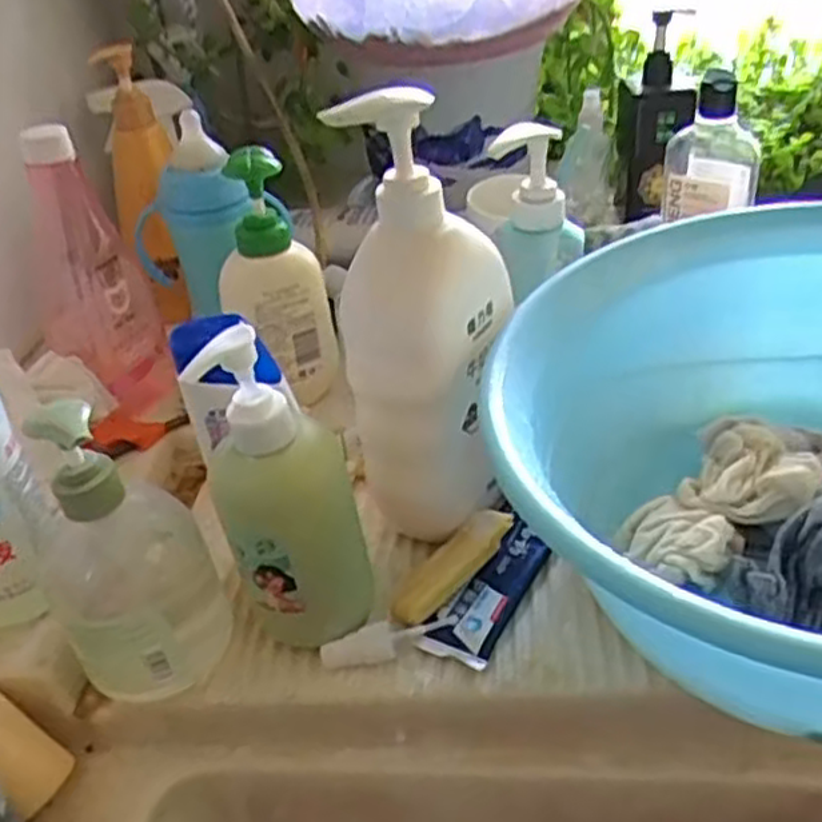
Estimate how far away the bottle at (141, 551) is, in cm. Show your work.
Endpoints: (58, 401), (178, 694)
Physical size ≈ 16.2 cm
Size in pixels = √((178 - 58)² + (694 - 401)²) = 317 px
Focal length ≈ 870 px
Depth = focal length × physical size / size in pixels = 870 × 16.2 / 317 = 44.5 cm
